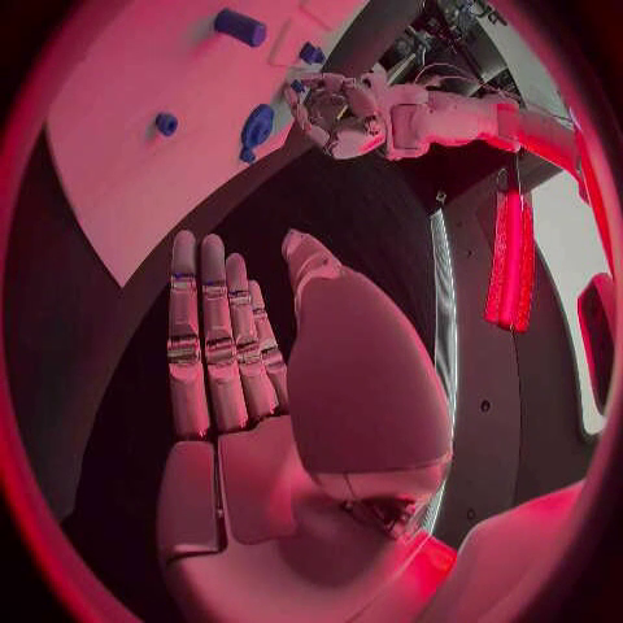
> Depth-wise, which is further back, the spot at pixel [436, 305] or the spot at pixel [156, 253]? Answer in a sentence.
Of the two, the spot at pixel [436, 305] and the spot at pixel [156, 253], the farther is the spot at pixel [436, 305].
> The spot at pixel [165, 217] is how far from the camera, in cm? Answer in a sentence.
The spot at pixel [165, 217] sits 15.7 cm from the camera.
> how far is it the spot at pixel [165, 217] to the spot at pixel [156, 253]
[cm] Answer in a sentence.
Measured in 3D, the distance from the spot at pixel [165, 217] to the spot at pixel [156, 253] is 5.0 cm.
